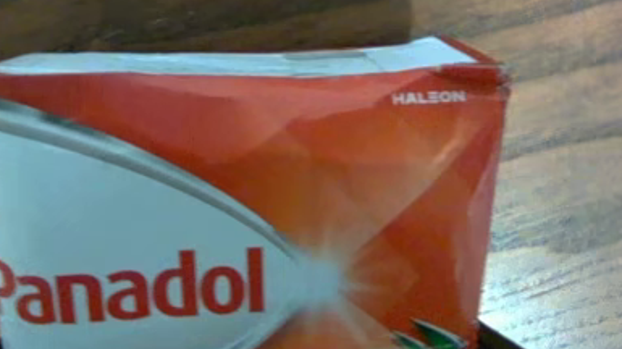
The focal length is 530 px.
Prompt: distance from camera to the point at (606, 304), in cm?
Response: About 12.2 cm.

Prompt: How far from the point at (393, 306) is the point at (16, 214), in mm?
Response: Around 49 mm, point to point.

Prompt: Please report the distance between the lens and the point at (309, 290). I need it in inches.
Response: The depth is 2.7 in.

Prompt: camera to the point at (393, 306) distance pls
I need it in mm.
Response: 70 mm or so.

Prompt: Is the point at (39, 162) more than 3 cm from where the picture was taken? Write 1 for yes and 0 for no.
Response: 1

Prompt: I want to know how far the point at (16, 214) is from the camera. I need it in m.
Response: I'd say 0.059 m.

